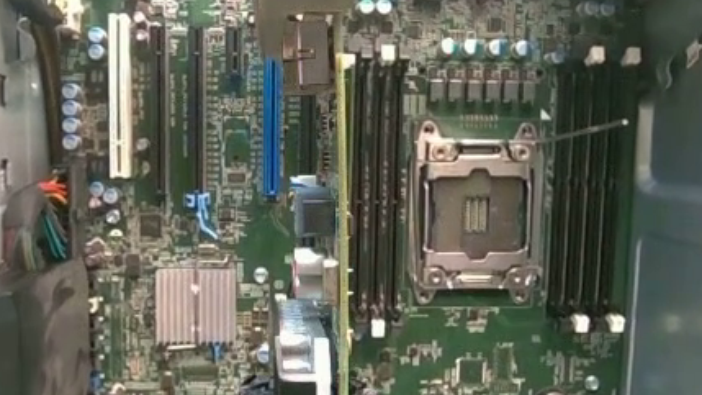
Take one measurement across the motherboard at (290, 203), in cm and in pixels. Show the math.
True size ≈ 31.0 cm
Edges: (78, 219), (628, 178)
Apparent size = √((628 - 78)² + (219 - 178)²) = 552 px
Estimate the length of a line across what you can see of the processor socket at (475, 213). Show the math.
True size ≈ 8.4 cm
Edges: (474, 288), (477, 139)
Apparent size = √((477 - 474)² + (288 - 139)²) = 149 px
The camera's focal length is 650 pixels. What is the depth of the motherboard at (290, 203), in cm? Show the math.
Depth = focal length × true size / apparent size = 650 × 31.0 / 552 = 36.5 cm
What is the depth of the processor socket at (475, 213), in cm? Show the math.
Depth = focal length × true size / apparent size = 650 × 8.4 / 149 = 36.6 cm
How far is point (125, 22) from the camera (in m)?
0.339
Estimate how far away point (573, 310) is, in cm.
36.5
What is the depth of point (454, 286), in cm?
36.4
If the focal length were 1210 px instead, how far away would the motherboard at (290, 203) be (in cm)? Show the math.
Depth = focal length × true size / apparent size = 1210 × 31.0 / 552 = 68.0 cm
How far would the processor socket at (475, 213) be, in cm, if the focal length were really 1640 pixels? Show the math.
Depth = focal length × true size / apparent size = 1640 × 8.4 / 149 = 92.5 cm
